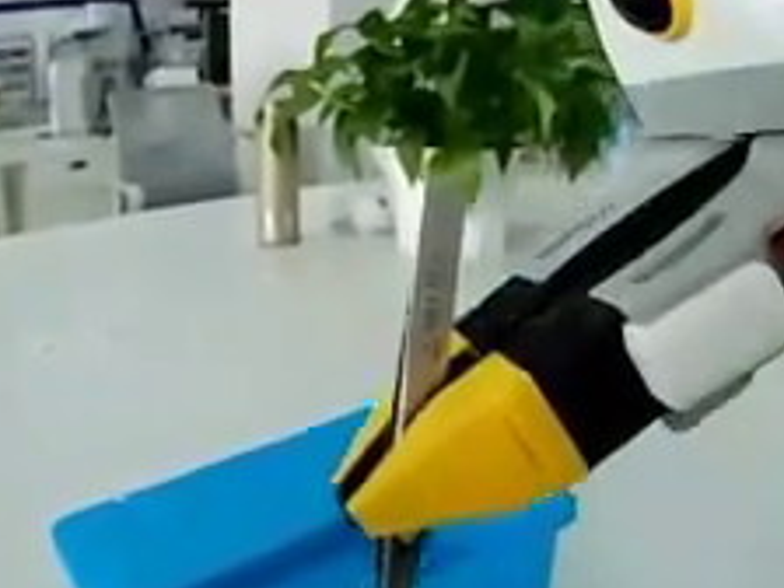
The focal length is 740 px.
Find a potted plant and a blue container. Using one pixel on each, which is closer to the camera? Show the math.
Potted plant: at (470, 82), depth ≈ 69.1 cm
Blue container: at (204, 575), depth ≈ 29.4 cm
Depths: 29.4 < 69.1
Closer to the camera: blue container
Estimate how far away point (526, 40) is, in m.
0.710
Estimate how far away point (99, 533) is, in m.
0.260
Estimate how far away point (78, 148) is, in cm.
235.0
